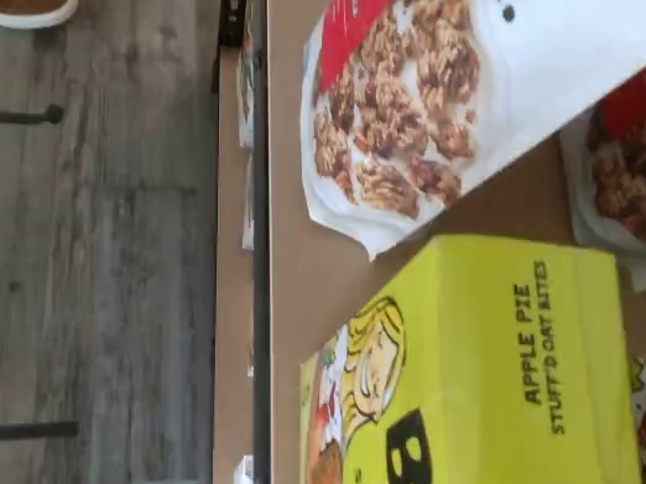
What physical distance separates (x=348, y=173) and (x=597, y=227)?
0.420 ft

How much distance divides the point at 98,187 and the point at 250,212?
282 millimetres

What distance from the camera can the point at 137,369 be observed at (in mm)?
1017

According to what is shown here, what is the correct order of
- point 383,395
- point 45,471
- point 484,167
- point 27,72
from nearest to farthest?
1. point 383,395
2. point 484,167
3. point 45,471
4. point 27,72

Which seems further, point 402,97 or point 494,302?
point 402,97

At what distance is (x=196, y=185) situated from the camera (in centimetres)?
113.9

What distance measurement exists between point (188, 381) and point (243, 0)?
0.53m

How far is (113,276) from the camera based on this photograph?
41.76 inches

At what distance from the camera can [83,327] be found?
102.6 cm

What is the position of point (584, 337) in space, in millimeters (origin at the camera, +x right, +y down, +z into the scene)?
(62, 23, 176)

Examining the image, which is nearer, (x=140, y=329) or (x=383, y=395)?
(x=383, y=395)

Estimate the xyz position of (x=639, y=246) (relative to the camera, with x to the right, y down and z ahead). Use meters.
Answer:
(0.143, 0.002, 0.339)

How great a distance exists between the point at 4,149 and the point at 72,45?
0.681 ft

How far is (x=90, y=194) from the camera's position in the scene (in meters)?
1.10

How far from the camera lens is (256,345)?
37.1cm

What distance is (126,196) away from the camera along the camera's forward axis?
1.11 metres

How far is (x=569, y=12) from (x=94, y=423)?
3.004 feet

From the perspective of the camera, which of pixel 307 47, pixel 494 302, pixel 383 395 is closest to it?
pixel 494 302

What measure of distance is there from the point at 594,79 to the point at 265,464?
21.3cm

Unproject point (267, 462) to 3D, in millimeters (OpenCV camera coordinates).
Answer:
(-24, 96, 322)

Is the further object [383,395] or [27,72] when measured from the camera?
[27,72]

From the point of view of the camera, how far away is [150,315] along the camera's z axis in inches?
41.29

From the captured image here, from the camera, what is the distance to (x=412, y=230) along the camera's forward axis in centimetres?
30.1
